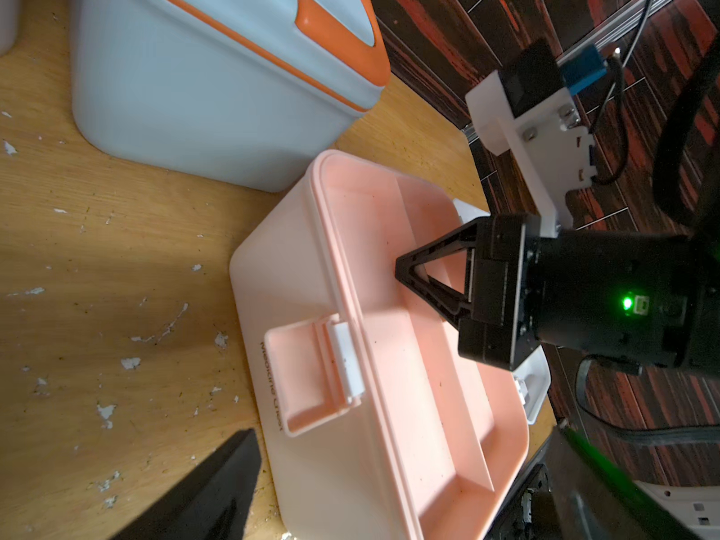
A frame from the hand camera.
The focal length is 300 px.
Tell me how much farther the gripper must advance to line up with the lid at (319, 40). 0.144 metres.
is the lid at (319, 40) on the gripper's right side No.
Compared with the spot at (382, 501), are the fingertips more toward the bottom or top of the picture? Top.
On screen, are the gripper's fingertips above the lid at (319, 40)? No.
